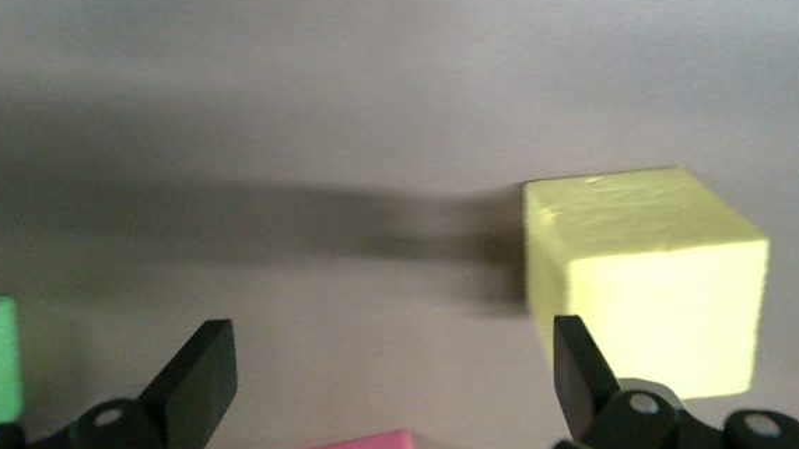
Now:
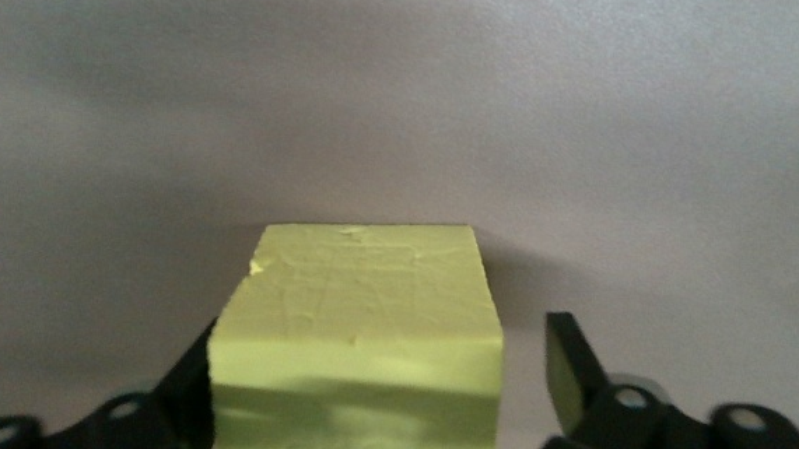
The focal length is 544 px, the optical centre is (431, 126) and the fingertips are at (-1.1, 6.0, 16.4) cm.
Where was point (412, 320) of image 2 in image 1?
[695, 234]
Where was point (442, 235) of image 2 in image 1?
[663, 176]
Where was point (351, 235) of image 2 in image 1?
[595, 183]
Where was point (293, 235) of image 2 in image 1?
[553, 188]
